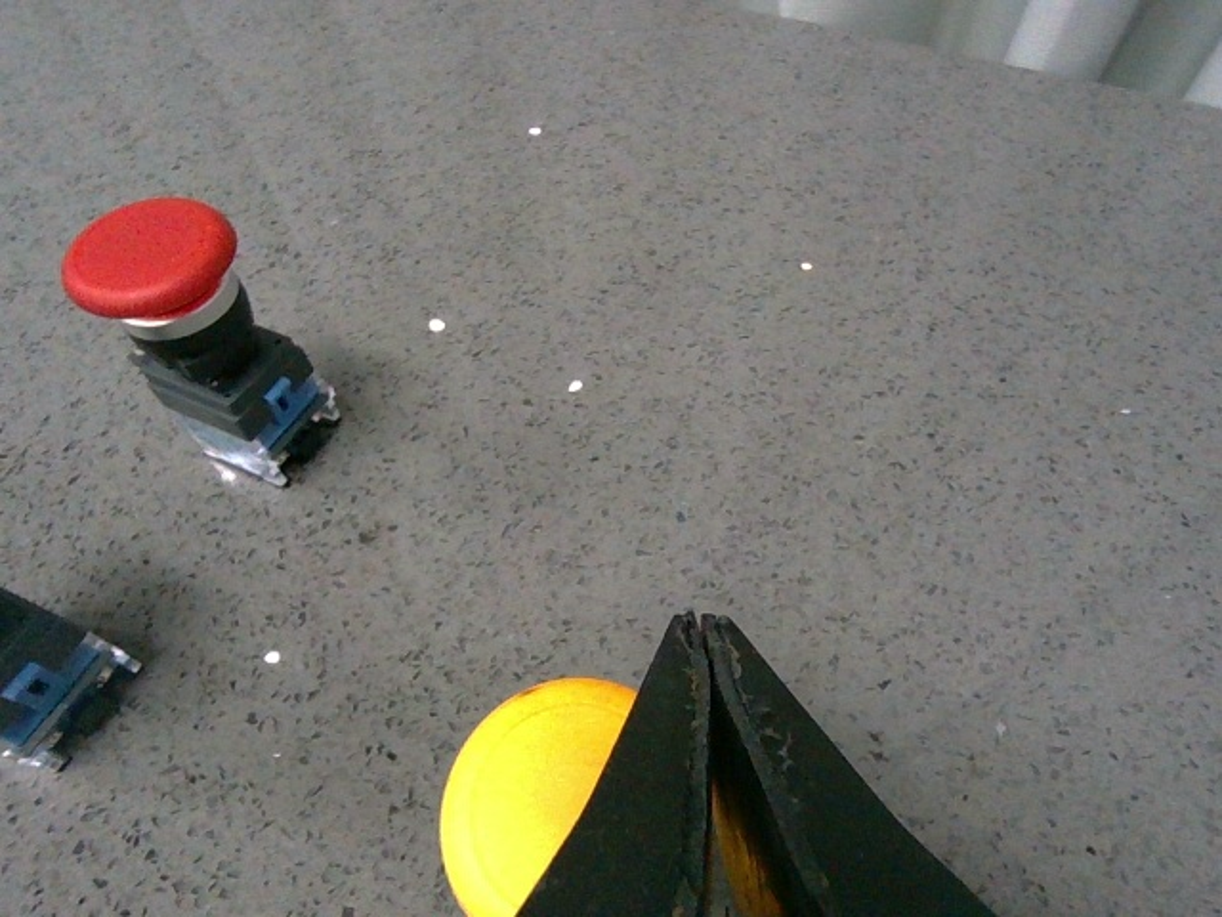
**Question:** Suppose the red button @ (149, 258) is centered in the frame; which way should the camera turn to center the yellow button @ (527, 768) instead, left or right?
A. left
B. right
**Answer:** B.

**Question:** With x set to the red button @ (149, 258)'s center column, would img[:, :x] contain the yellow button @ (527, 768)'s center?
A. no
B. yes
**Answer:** A.

